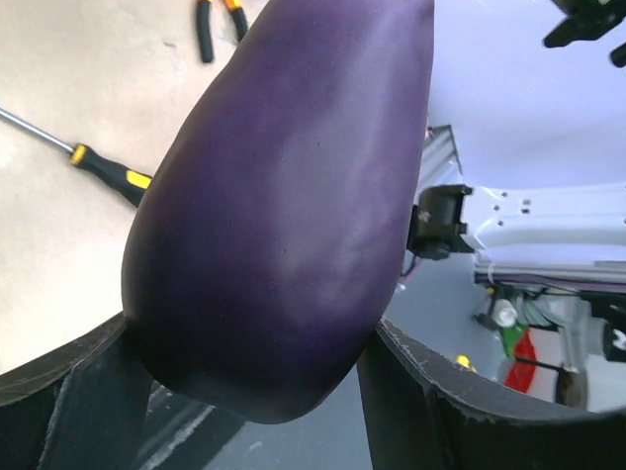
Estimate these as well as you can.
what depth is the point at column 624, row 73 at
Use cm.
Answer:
I'd estimate 62.1cm.
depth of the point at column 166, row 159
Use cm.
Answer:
Maybe 10.6cm.
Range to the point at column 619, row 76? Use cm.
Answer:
Somewhere near 62.6cm.
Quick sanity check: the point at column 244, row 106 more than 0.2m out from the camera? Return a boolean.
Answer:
false
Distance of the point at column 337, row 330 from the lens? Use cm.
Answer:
I'd estimate 10.4cm.
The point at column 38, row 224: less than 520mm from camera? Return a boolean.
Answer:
true
